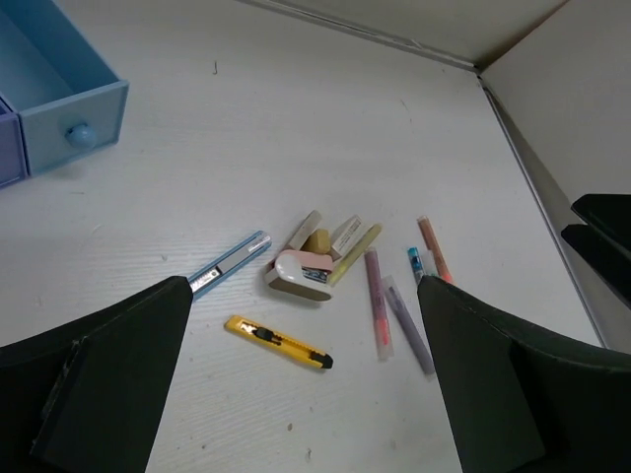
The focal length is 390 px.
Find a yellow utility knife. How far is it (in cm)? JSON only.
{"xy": [244, 327], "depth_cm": 32.5}
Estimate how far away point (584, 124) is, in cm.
68.5
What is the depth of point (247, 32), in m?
0.47
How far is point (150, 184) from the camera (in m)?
0.34
